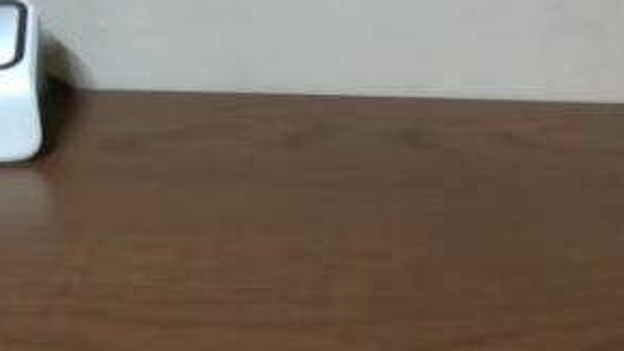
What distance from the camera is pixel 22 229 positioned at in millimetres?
422

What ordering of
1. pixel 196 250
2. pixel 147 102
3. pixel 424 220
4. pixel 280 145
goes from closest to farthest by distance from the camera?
1. pixel 196 250
2. pixel 424 220
3. pixel 280 145
4. pixel 147 102

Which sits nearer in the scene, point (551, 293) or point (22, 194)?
point (551, 293)

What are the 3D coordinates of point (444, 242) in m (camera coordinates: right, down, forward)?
(0.080, 0.041, 0.422)

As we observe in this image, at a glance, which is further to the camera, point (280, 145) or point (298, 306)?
point (280, 145)

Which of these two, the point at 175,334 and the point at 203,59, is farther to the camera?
the point at 203,59

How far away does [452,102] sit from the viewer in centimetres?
60.8

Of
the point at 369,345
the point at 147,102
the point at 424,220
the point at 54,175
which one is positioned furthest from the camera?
the point at 147,102

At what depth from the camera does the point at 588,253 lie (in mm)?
415

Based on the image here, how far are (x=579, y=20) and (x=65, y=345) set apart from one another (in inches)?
18.59

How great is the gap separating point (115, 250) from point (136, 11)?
9.99 inches

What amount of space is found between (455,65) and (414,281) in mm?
273

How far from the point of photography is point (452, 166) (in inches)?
19.89

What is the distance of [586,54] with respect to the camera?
59.9 cm

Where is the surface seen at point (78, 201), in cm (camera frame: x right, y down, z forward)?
(-15.2, 1.7, 45.1)

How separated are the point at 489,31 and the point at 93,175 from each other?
34.1 cm

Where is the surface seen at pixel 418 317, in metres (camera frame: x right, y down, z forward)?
(0.055, 0.074, 0.362)

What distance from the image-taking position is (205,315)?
36.0 centimetres

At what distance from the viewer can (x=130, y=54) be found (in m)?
0.599

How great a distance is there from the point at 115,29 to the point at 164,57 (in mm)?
47

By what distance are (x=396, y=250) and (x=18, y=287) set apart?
21.4cm

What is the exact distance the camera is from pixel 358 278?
1.274ft

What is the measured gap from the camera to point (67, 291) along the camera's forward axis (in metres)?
0.373
